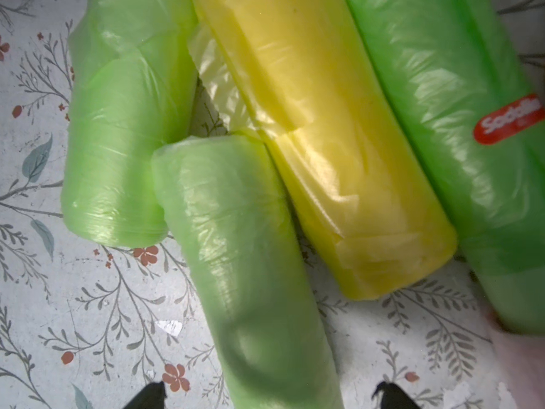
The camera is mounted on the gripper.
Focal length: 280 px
If the green roll at pixel column 222, row 197 started tipping sideways toward the yellow roll at pixel column 376, row 227, which side of the green roll at pixel column 222, row 197, left or right as the camera sees it, would need a brace?
right
If a spotlight sweeping sideways lit the yellow roll at pixel column 376, row 227 first and then the green roll at pixel column 222, row 197, which way was it moving, left or right?
left
